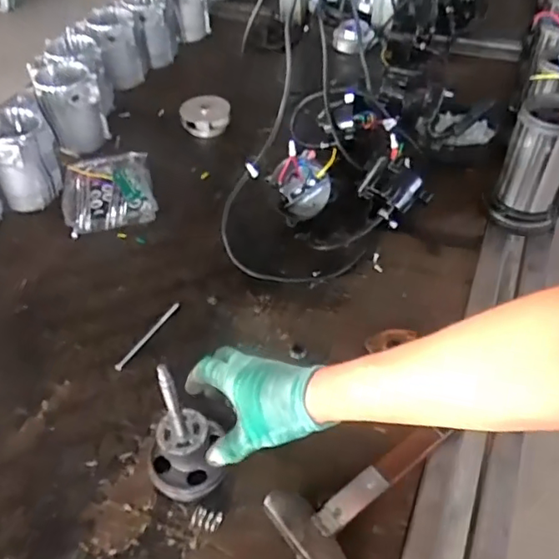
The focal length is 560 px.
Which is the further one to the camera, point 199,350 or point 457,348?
point 199,350

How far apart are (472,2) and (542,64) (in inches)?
22.71

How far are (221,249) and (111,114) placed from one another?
45.2 cm

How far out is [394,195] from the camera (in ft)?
2.74

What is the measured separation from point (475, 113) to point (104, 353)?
0.73 meters

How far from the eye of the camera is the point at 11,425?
66.3cm

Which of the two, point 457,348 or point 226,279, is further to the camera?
point 226,279

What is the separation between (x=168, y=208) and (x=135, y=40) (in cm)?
45.9

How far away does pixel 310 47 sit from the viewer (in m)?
1.42

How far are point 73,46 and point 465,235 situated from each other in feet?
2.69

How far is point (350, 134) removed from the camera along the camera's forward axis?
0.97 m

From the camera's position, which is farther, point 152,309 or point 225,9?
point 225,9

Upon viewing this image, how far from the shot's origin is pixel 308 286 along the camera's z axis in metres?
0.78

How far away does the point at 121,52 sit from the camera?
3.749 feet

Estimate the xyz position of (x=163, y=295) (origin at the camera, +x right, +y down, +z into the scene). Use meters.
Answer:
(-0.165, 0.023, 0.787)

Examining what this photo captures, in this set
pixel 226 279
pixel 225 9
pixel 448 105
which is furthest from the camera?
pixel 225 9

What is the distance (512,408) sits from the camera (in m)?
0.41

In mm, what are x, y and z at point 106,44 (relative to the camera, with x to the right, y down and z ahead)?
(-346, -469, 1111)

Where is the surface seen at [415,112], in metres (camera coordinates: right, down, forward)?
(0.257, -0.318, 1.056)

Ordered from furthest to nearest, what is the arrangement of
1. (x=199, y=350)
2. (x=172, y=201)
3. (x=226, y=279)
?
(x=172, y=201) > (x=226, y=279) > (x=199, y=350)

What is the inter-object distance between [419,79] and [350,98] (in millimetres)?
177

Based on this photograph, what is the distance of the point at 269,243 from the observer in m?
0.83

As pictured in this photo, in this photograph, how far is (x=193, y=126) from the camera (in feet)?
3.47
